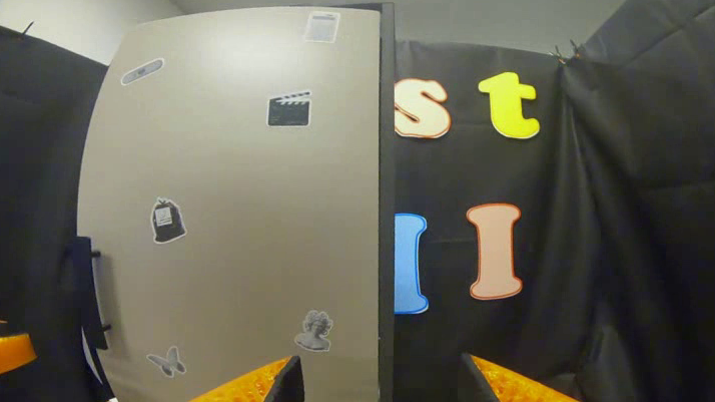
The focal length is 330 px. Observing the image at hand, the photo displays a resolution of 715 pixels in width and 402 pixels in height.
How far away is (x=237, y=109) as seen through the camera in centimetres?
33.8

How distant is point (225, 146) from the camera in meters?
0.333

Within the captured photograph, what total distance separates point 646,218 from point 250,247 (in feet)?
2.787

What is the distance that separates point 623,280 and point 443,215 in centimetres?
59.1

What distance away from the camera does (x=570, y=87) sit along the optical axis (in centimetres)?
91.7

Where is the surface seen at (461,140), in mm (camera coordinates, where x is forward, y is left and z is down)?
(944, -317, -216)

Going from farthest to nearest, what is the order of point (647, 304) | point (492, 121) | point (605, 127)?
point (492, 121), point (605, 127), point (647, 304)

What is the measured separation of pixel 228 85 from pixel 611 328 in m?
1.143

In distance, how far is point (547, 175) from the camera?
91.8 cm

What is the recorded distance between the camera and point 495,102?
970 millimetres

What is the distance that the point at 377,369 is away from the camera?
0.299 meters

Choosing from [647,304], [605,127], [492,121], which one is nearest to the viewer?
[647,304]

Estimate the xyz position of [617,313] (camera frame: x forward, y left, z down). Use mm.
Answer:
(664, -766, 359)

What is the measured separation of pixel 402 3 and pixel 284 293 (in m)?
1.330

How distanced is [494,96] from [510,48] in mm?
310

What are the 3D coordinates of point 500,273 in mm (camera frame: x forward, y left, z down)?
(866, -425, 239)

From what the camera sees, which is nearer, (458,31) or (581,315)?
(581,315)

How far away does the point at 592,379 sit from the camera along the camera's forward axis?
2.107 ft

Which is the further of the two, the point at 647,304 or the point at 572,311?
the point at 572,311

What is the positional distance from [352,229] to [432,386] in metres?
0.806

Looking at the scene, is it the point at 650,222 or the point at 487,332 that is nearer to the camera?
the point at 650,222

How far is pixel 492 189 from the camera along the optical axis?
2.995ft

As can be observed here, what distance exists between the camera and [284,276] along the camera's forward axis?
1.035 ft
